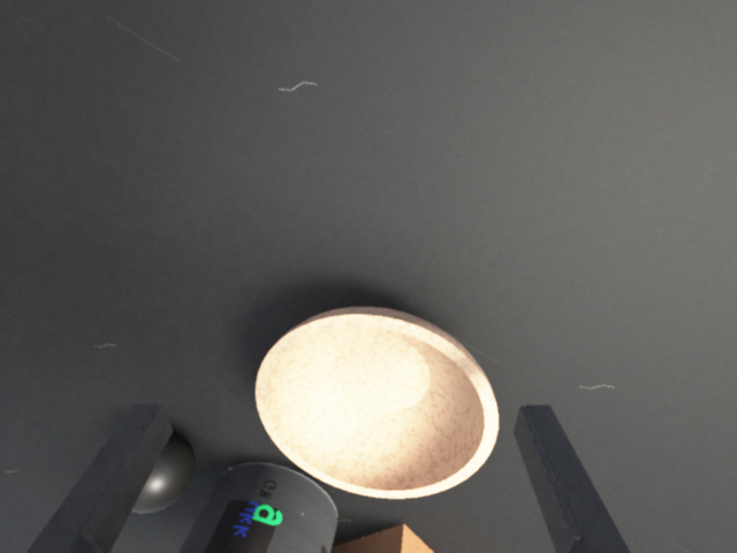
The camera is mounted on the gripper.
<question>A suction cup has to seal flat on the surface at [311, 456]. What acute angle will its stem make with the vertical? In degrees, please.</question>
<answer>78°.</answer>
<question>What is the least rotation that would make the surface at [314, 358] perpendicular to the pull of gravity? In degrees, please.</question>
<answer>36°.</answer>
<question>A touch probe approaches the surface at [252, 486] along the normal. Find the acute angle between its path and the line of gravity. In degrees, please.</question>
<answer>90°.</answer>
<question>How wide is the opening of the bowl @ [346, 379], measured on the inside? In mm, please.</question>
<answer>86 millimetres.</answer>
